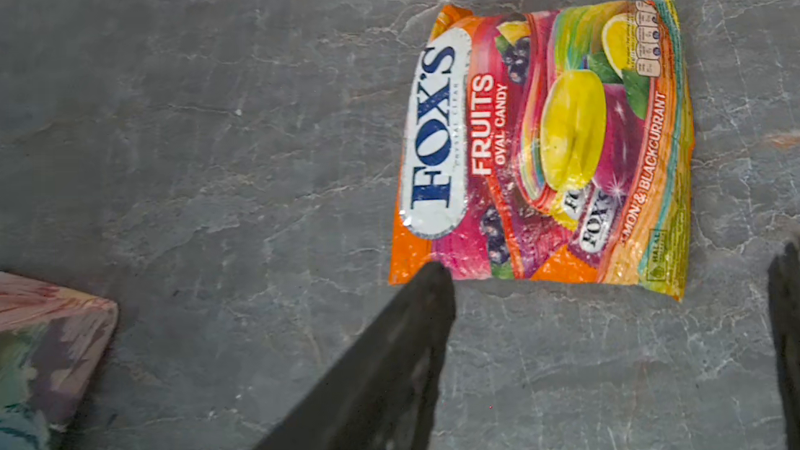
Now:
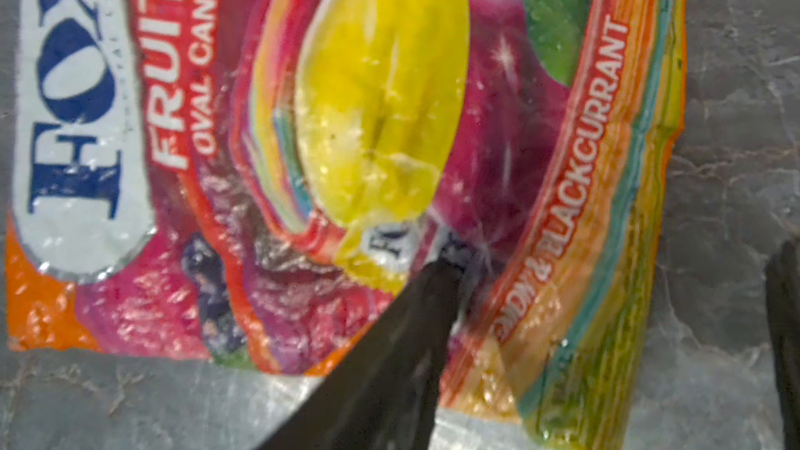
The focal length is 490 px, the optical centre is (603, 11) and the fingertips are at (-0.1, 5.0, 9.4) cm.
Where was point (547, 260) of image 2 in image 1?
[643, 192]
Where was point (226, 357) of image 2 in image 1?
[499, 267]
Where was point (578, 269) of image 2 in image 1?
[656, 195]
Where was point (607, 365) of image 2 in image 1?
[674, 238]
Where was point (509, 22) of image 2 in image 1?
[620, 96]
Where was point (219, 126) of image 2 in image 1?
[506, 152]
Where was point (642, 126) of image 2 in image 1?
[675, 136]
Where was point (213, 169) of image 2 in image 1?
[501, 172]
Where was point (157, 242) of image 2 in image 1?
[469, 214]
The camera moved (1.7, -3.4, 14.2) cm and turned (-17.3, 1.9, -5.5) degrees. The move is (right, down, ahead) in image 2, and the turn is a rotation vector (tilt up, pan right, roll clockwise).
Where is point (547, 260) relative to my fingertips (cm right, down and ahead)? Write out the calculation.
Match in image 1: (643, 192)
Lens distortion: small
Without the rotation = (643, 192) rotated by (17.3, -1.9, 5.5) degrees = (615, 38)
Parallax in y = 38 - 260 = -222 px
Pixels from centre = 38 - 11 = 27 px
Depth = (focal length * move down - pixels from centre * move ahead) / parallax = (490 * (-3.4) - 27 * 14.2) / (-222) = (-1666 - 383.4) / (-222) = -2049.4 / (-222) = 9.2 cm
Right of the camera: about -1.1 cm
Down from the camera: about 4.4 cm
Offset = (right, down, depth) - fingertips = (-1.1, 4.4, 9.2) - (-0.1, 5.0, 9.4) = (-1.0, -0.6, -0.2) cm
Between the fingers? yes
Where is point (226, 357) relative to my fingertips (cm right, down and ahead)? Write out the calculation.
Match in image 1: (499, 267)
Lens distortion: small
Without the rotation = (499, 267) rotated by (17.3, -1.9, 5.5) degrees = (478, 91)
Parallax in y = 91 - 357 = -266 px
Pixels from centre = 91 - 11 = 80 px
Depth = (focal length * move down - pixels from centre * move ahead) / parallax = (490 * (-3.4) - 80 * 14.2) / (-266) = (-1666 - 1136) / (-266) = -2802 / (-266) = 10.5 cm
Right of the camera: about -8.1 cm
Down from the camera: about 6.9 cm
Offset = (right, down, depth) - fingertips = (-8.1, 6.9, 10.5) - (-0.1, 5.0, 9.4) = (-8.0, 1.9, 1.1) cm
Between the fingers? no
